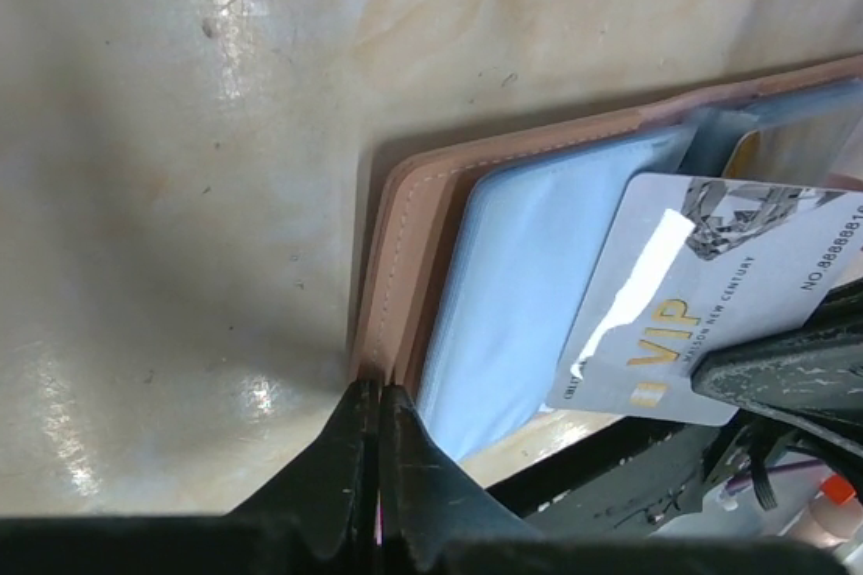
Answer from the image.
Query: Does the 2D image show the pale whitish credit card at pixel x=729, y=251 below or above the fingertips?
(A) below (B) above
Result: B
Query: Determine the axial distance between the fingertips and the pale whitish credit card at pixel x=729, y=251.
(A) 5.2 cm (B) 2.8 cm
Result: B
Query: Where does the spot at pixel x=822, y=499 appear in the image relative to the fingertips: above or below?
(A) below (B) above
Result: A
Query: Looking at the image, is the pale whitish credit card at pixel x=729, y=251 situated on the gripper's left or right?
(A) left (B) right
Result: B
